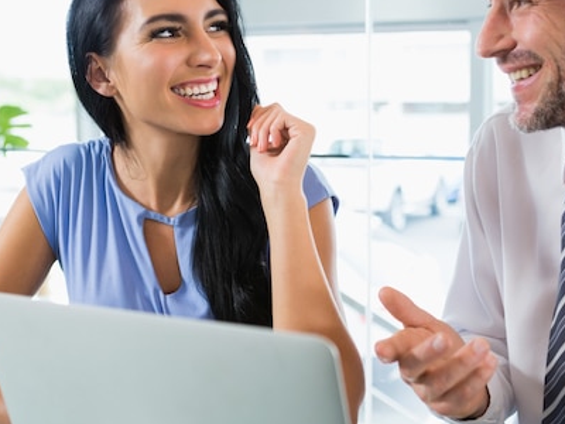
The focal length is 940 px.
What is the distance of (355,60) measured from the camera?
9.70 ft

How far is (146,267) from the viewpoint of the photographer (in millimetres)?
1698

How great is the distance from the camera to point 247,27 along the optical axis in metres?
3.15

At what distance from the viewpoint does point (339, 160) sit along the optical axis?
3.02m

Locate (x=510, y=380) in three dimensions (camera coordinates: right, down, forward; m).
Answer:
(0.38, 0.28, 1.56)

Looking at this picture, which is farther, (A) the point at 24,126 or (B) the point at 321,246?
(A) the point at 24,126

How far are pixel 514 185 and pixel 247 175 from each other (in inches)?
19.5

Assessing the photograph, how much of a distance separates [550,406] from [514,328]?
0.16 m

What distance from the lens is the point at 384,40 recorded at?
9.54 ft

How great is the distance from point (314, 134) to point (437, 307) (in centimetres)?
146

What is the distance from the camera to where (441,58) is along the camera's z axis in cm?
285

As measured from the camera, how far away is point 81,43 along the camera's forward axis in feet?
5.89

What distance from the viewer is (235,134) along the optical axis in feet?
5.95

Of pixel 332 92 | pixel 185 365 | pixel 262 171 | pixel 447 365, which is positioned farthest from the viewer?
pixel 332 92

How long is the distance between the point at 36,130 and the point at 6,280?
1.89 meters

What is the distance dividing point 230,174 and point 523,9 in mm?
608

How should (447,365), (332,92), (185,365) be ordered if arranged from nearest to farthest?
(185,365) < (447,365) < (332,92)

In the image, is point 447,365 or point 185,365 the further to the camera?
point 447,365

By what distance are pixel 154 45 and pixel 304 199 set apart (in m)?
0.41

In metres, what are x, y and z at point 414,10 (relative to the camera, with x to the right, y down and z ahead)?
(0.41, -0.62, 2.86)

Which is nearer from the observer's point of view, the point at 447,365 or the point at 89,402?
the point at 89,402

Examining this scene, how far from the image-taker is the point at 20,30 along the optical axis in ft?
11.4

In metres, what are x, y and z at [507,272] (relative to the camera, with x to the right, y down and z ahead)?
(0.38, 0.10, 1.56)
